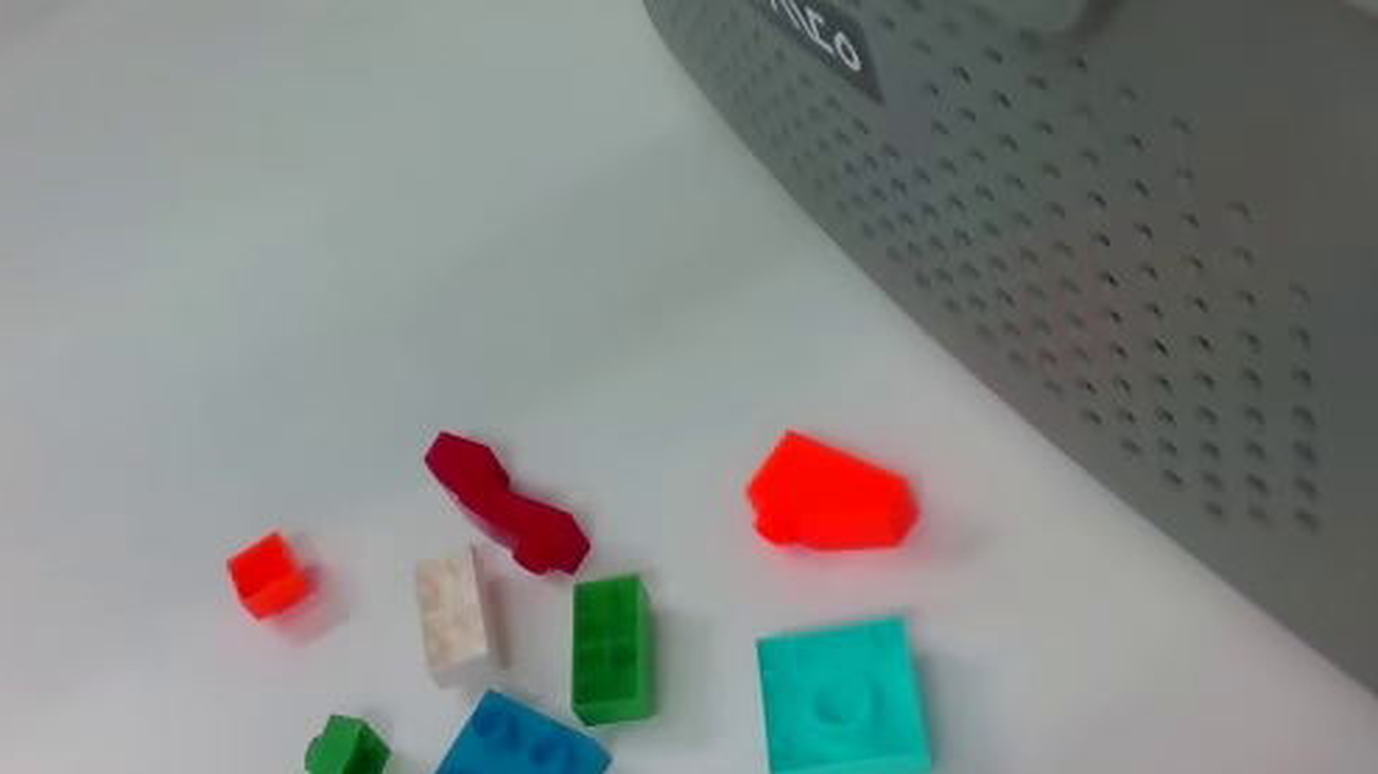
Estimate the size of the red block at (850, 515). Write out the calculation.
True span ≈ 3.4 cm
Edge pixels: (757, 475), (903, 538)
Span in pixels = √((903 - 757)² + (538 - 475)²) = 159 px
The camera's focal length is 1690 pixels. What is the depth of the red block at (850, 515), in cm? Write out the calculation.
Depth = focal length × true span / span in pixels = 1690 × 3.4 / 159 = 36.1 cm
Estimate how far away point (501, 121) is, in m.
0.511
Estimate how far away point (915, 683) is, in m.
0.351
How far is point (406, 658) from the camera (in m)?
0.403
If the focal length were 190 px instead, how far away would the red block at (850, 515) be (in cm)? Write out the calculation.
Depth = focal length × true span / span in pixels = 190 × 3.4 / 159 = 4.1 cm
